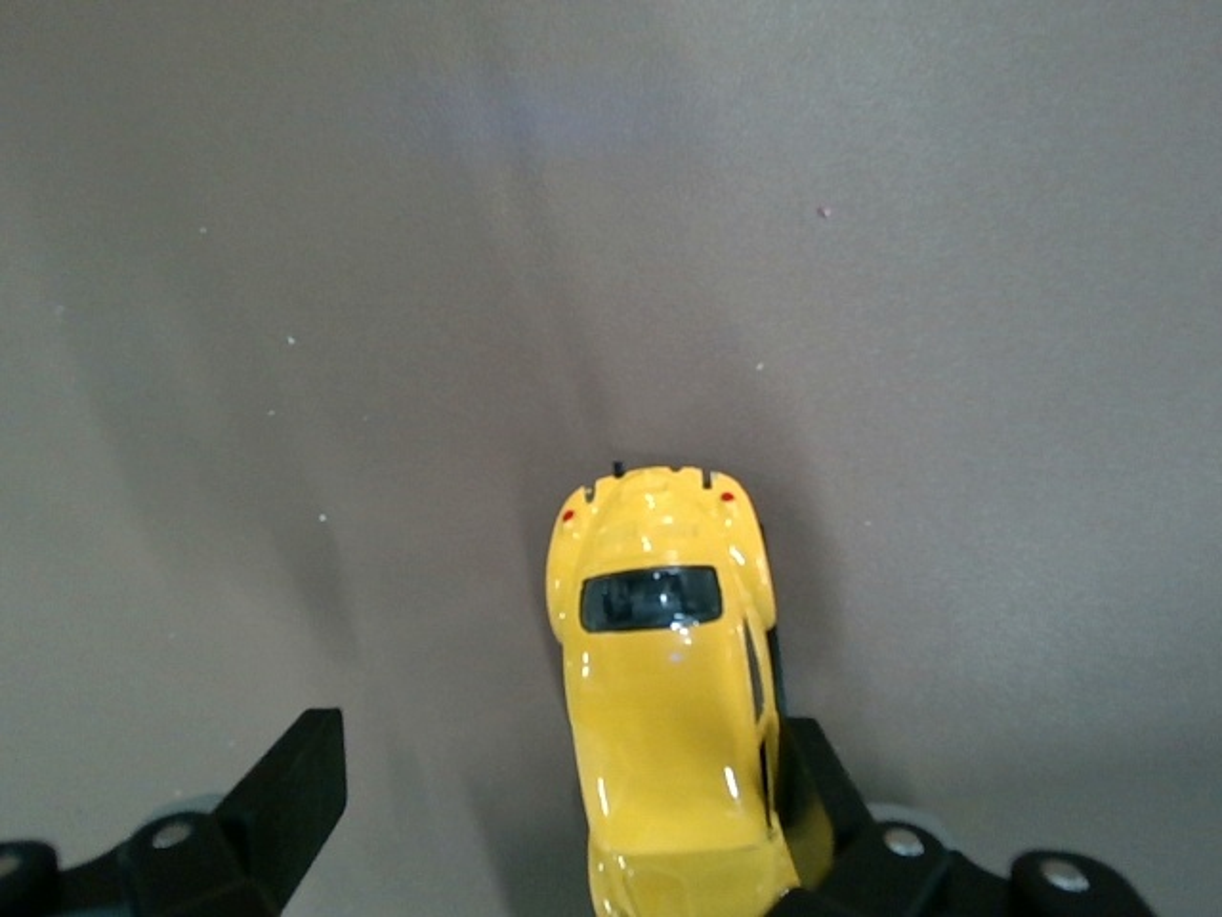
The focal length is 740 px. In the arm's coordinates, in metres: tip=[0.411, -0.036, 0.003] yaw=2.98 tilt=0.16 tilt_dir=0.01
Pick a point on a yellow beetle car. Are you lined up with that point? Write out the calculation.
Yellow beetle car: at (659, 583)
Where the gripper would land: (574, 713)
Gap right in the image ≈ 0.023 m
Gap up in the image ≈ 0.040 m
Image right, in the arm's axes = (cos(yaw), sin(yaw)) = (cos(2.98), sin(2.98)) = (-0.987, 0.161)
Image up, in the arm's axes = (-sin(yaw), cos(yaw)) = (-0.161, -0.987)
Move = gap right × image right + gap up × image up = 0.023 × (-0.987, 0.161) + 0.040 × (-0.161, -0.987) = (-0.029, -0.036) m
New position = tip + move = (0.411, -0.036) + (-0.029, -0.036) = (0.382, -0.072) m
Length of the move = √((-0.029)² + (-0.036)²) = 0.046 m
Lined up (within 0.02 m)? 0.046 ≥ 0.02, so no
